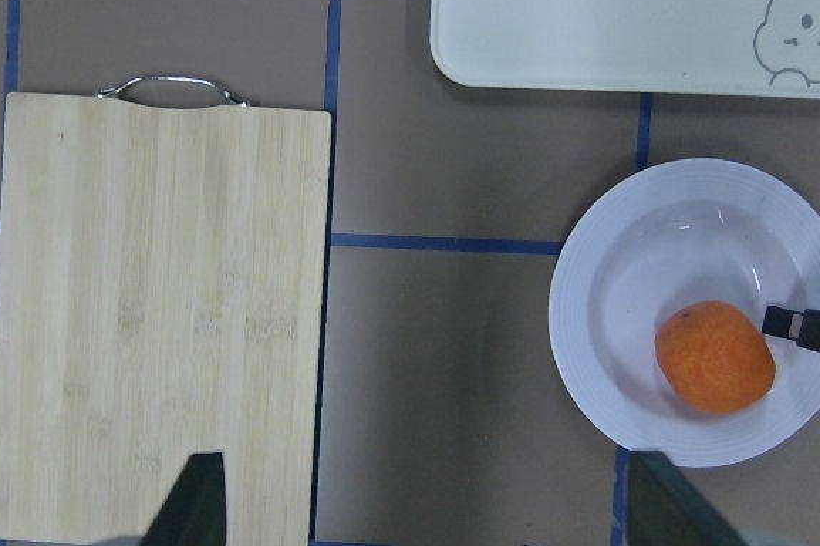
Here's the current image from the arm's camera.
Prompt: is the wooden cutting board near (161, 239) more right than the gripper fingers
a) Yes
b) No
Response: b

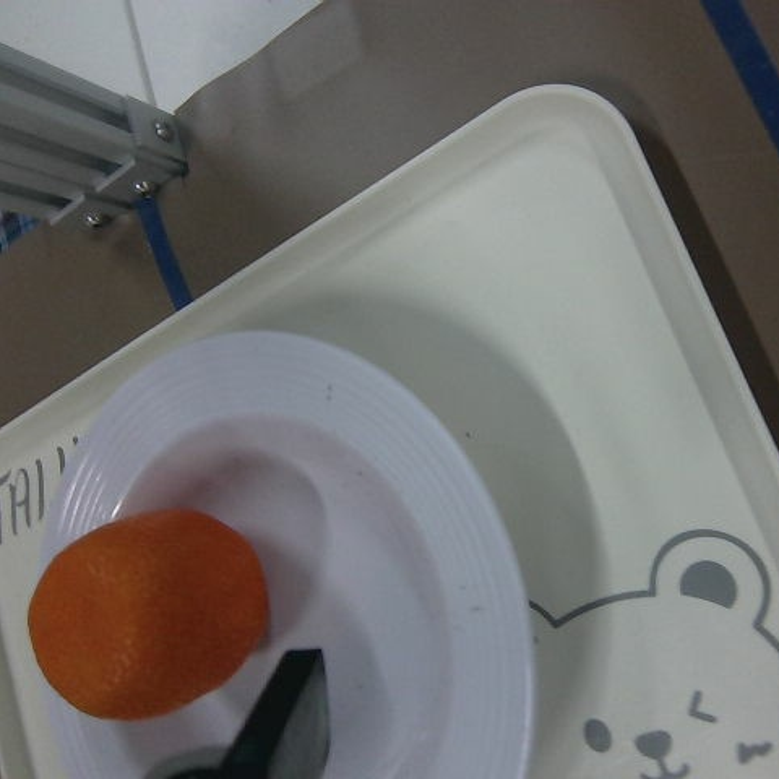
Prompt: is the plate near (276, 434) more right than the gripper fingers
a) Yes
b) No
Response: b

